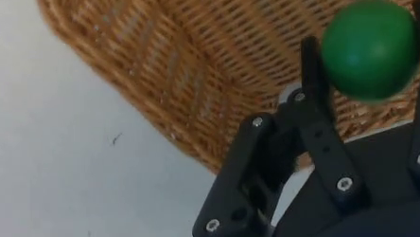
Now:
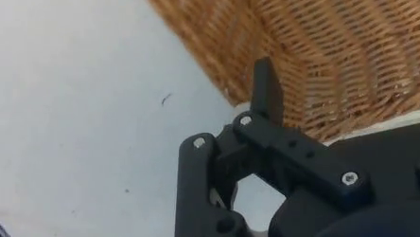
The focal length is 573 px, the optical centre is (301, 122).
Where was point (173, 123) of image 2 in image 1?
[127, 163]
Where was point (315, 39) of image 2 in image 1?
[265, 70]
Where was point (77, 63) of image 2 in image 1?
[16, 110]
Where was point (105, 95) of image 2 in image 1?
[51, 139]
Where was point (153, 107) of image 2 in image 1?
[104, 148]
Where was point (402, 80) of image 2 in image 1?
[358, 109]
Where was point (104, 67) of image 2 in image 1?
[46, 112]
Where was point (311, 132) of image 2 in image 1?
hidden
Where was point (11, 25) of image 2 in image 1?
out of view
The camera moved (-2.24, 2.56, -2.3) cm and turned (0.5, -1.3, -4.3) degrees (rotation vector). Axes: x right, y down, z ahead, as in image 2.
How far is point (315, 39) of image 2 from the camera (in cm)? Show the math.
In image 1: (265, 70)
Lens distortion: small
Without the rotation = (265, 70) rotated by (-0.5, 1.3, 4.3) degrees = (282, 73)
Parallax in y = 73 - 39 = 34 px
Pixels from centre = 73 - 122 = -49 px
Depth = (focal length · move down - pixels from centre · move ahead) / parallax = (573 · 2.56 - (-49) · (-2.3)) / 34 = (1466.88 - 112.7) / 34 = 1354.18 / 34 = 39.8 cm
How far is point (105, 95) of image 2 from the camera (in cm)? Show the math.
In image 1: (51, 139)
Lens distortion: small
Without the rotation = (51, 139) rotated by (-0.5, 1.3, 4.3) degrees = (66, 126)
Parallax in x = 66 - 105 = -39 px
Pixels from centre = 66 - 301 = -235 px
Depth = (focal length · move right - pixels from centre · move ahead) / parallax = (573 · (-2.24) - (-235) · (-2.3)) / (-39) = (-1283.52 - 540.5) / (-39) = -1824.02 / (-39) = 46.8 cm
